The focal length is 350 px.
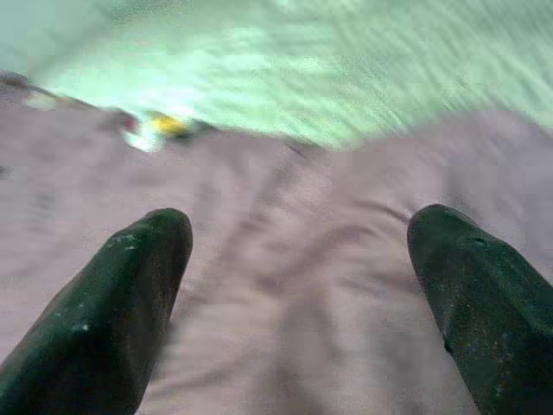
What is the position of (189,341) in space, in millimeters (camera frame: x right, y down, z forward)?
(-41, 62, 161)

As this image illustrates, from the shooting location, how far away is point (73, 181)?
344 millimetres

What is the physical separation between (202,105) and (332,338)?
0.32 m

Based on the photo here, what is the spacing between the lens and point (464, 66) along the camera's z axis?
0.26m

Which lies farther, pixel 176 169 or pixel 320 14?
pixel 320 14

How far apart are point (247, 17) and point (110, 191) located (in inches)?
15.79

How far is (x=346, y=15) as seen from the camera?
41.2 centimetres

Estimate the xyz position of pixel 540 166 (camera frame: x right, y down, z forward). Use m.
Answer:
(0.132, -0.021, 0.176)

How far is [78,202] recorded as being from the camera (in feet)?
1.03

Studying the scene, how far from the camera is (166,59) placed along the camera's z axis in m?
0.59

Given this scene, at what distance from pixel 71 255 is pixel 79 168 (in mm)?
132

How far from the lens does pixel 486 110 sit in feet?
0.72

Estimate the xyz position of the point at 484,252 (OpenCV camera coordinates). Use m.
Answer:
(0.041, 0.009, 0.069)

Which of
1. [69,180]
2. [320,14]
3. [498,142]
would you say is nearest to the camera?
[498,142]

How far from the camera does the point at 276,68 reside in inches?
15.31

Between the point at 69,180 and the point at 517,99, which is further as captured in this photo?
the point at 69,180

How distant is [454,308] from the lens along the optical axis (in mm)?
77

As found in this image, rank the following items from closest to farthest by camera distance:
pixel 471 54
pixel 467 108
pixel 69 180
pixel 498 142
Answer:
pixel 498 142 < pixel 467 108 < pixel 471 54 < pixel 69 180

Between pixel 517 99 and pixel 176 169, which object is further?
pixel 176 169

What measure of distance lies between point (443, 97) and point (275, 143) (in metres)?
0.12

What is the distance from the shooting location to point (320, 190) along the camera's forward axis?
0.711 ft

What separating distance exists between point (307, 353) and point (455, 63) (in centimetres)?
24.4

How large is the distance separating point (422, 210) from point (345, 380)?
0.07m
